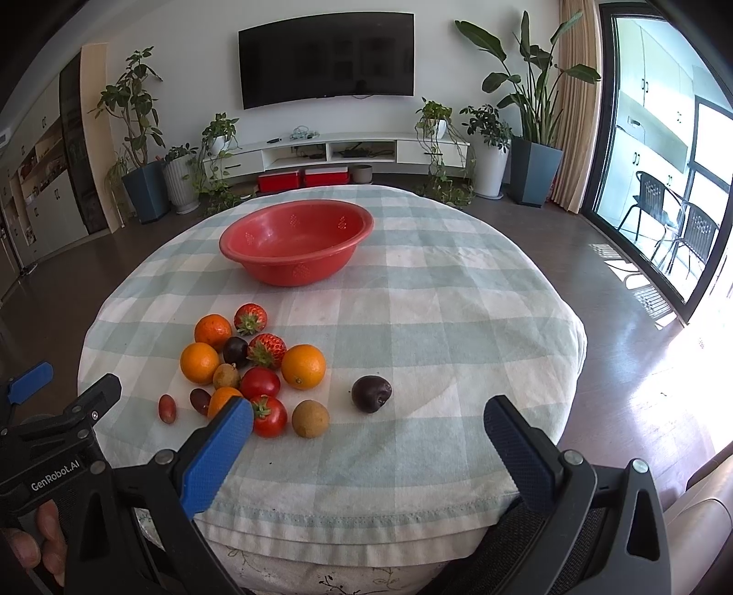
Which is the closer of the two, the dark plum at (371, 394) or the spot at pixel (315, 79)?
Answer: The dark plum at (371, 394).
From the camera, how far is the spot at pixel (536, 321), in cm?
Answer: 27.4 cm.
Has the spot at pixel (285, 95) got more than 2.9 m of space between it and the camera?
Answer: No.
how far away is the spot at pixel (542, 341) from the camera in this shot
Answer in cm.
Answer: 25.3 cm.
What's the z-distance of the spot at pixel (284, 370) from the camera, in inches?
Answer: 8.4 in.
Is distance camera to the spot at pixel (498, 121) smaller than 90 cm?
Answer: No.
